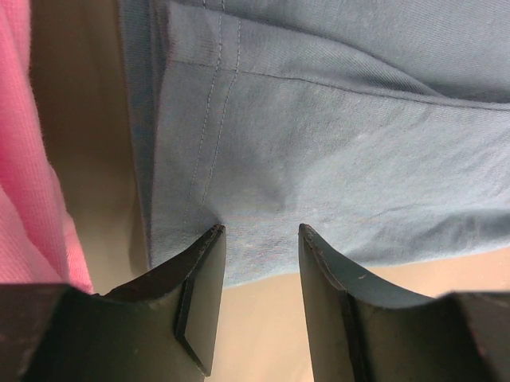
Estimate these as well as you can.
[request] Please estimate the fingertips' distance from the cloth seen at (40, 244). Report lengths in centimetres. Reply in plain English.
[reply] Straight-line range from the fingertips to the cloth seen at (40, 244): 9.0cm.
